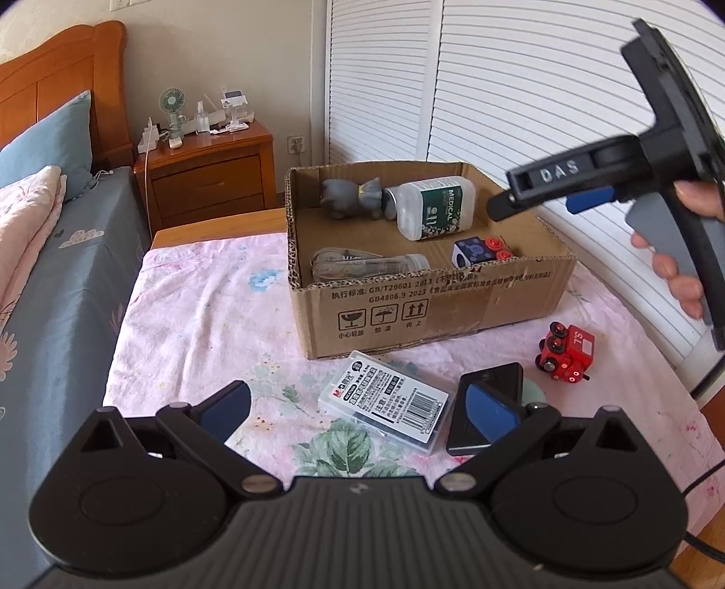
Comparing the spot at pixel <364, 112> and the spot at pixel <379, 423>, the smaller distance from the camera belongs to the spot at pixel <379, 423>.
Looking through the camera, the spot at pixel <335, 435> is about 8.7 inches away.
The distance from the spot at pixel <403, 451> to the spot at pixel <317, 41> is 60.1 inches.
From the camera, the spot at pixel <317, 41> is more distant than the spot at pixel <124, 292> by 18.2 inches.
